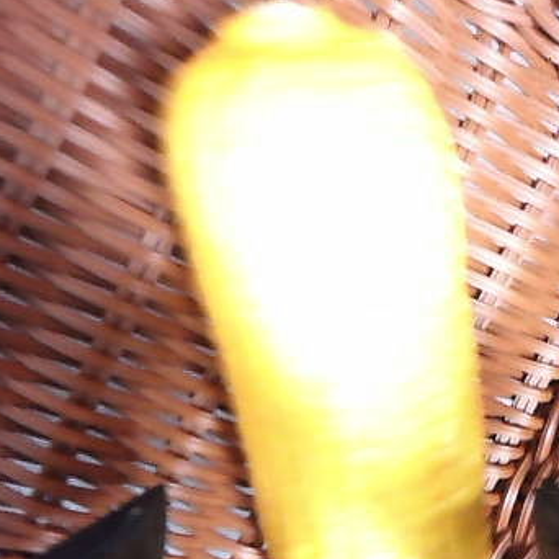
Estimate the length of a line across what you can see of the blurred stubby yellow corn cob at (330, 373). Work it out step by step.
Actual size ≈ 4.9 cm
Endpoints: (232, 401), (473, 334)
Apparent size = sqrt((473 - 232)^2 + (401 - 334)^2) = 250 px
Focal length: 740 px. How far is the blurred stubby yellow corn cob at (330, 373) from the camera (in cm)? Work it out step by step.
Distance = focal length * actual size / apparent size = 740 * 4.9 / 250 = 14.5 cm
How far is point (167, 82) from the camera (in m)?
0.15
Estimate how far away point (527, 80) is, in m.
0.16
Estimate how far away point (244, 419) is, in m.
0.14
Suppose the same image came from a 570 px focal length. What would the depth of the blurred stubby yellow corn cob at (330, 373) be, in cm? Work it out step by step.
Distance = focal length * actual size / apparent size = 570 * 4.9 / 250 = 11.2 cm
